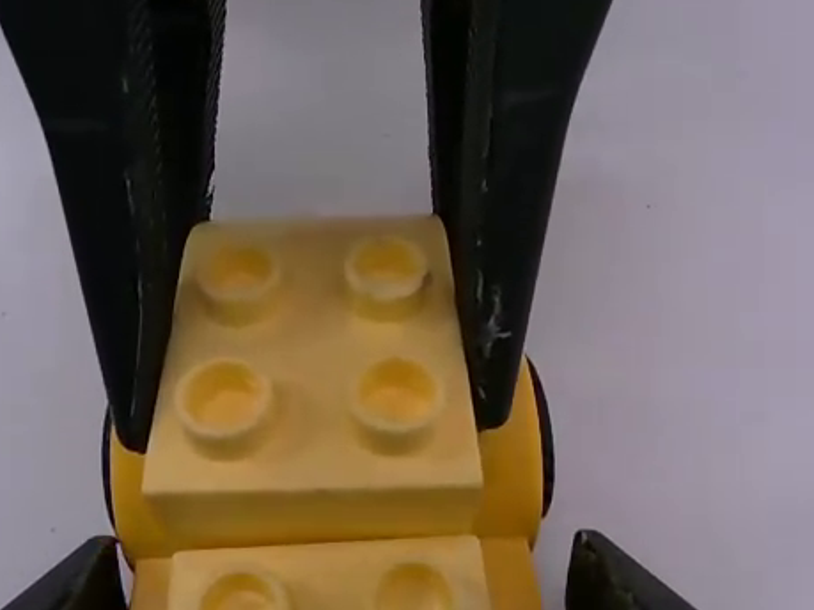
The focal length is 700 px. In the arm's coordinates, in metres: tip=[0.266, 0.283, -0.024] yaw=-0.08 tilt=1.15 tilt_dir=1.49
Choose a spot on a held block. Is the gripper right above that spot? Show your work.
Held block: pixel (307, 419)
Where the gripper would land: (349, 575)
Offset right in the image ≈ -0.004 m
Offset up in the image ≈ 0.004 m
Image right, in the arm's axes = (cos(yaw), sin(yaw)) = (cos(-0.08), sin(-0.08)) = (0.997, -0.080)
Image up, in the arm's axes = (-sin(yaw), cos(yaw)) = (0.080, 0.997)
Move = offset right · image right + offset up · image up = -0.004 · (0.997, -0.080) + 0.004 · (0.080, 0.997) = (-0.004, 0.004) m
Target = tip + move = (0.266, 0.283) + (-0.004, 0.004) = (0.262, 0.287) m
Distance to move = √((-0.004)² + 0.004²) = 0.006 m
Lined up (within 0.02 m)? 0.006 < 0.02, so yes
